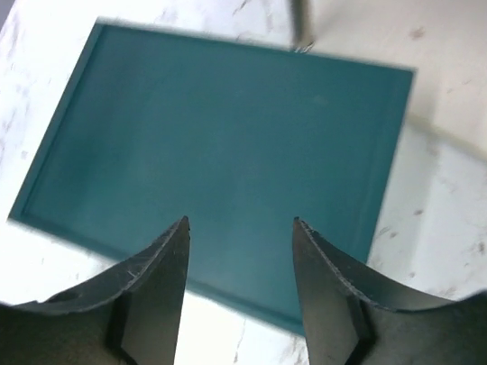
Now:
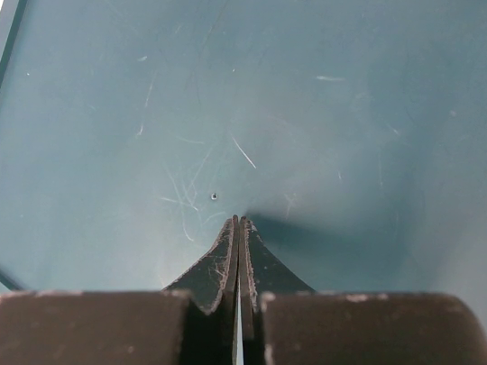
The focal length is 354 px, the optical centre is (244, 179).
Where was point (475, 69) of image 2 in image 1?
[297, 82]
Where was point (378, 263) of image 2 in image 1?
[274, 163]
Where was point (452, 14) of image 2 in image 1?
[285, 64]
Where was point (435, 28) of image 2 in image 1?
[280, 69]
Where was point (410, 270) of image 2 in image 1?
[288, 163]
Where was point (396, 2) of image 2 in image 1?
[264, 62]
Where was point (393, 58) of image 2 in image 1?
[266, 82]
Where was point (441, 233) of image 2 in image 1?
[297, 144]
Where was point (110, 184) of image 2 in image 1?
[136, 159]
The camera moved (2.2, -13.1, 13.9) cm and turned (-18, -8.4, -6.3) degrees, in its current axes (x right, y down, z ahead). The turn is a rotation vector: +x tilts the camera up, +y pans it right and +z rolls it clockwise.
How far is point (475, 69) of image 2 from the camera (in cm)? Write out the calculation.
Match in image 1: (297, 82)
Lens distortion: small
Without the rotation = (297, 82) rotated by (18, 8.4, 6.3) degrees = (384, -49)
Parallax in y = -49 - 69 = -118 px
Pixels from centre = -49 - 179 = -228 px
Depth = (focal length × move down - pixels from centre × move ahead) / parallax = (354 × (-13.1) - (-228) × 13.9) / (-118) = (-4637.4 - (-3169.2)) / (-118) = -1468.2 / (-118) = 12.4 cm
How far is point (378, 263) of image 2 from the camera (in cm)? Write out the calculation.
Match in image 1: (274, 163)
Lens distortion: small
Without the rotation = (274, 163) rotated by (18, 8.4, 6.3) degrees = (340, 51)
Parallax in y = 51 - 263 = -212 px
Pixels from centre = 51 - 179 = -128 px
Depth = (focal length × move down - pixels from centre × move ahead) / parallax = (354 × (-13.1) - (-128) × 13.9) / (-212) = (-4637.4 - (-1779.2)) / (-212) = -2858.2 / (-212) = 13.5 cm
